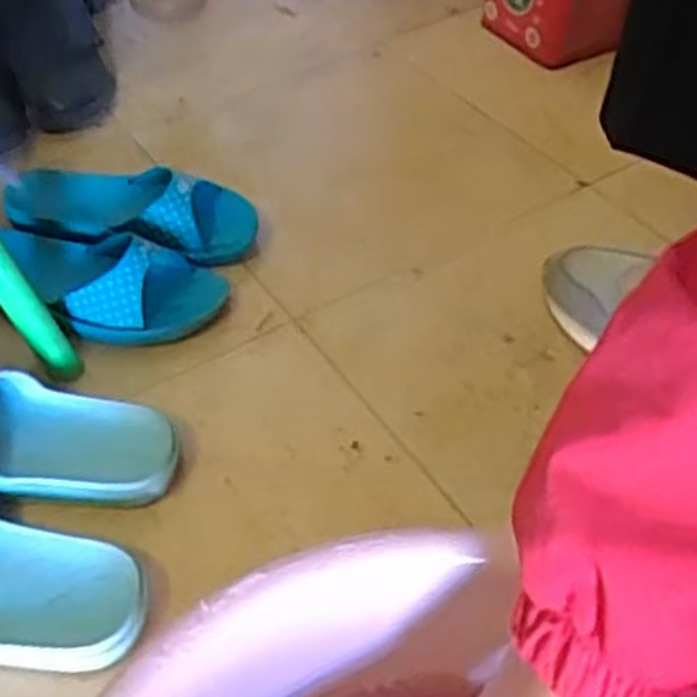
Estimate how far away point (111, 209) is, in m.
0.77
